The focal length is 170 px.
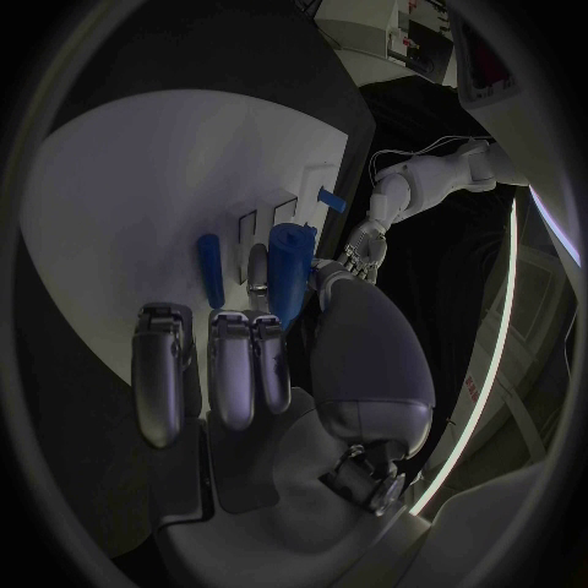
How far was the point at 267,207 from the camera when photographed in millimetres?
129

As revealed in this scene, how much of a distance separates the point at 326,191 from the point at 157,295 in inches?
9.24

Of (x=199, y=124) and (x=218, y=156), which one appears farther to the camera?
(x=218, y=156)

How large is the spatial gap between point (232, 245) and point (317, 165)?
15.6cm

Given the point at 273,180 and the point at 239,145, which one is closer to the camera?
the point at 239,145

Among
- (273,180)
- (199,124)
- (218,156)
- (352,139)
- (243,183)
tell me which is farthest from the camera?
(352,139)

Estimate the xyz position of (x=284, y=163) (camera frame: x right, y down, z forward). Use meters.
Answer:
(-0.005, -0.101, 0.141)

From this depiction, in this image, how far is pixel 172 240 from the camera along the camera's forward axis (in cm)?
8.0

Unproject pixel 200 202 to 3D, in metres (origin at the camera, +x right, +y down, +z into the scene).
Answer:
(-0.055, -0.045, 0.086)

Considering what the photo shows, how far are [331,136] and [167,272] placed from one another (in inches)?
9.66

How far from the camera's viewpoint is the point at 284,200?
0.478ft

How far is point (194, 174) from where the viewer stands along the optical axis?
2.90 inches

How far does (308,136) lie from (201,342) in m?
0.207

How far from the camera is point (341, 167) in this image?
29.9 cm

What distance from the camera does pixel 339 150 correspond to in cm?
24.2

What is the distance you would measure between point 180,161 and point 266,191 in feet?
0.277

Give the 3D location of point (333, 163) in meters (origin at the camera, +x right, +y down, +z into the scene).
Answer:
(0.075, -0.181, 0.246)

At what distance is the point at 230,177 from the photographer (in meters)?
0.097

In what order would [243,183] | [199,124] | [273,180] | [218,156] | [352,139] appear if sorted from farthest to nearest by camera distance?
[352,139] > [273,180] > [243,183] > [218,156] > [199,124]

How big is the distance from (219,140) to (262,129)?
0.130 ft

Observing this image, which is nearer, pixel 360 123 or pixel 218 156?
pixel 218 156

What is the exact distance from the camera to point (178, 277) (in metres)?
0.094

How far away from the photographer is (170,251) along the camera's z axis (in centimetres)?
8.2
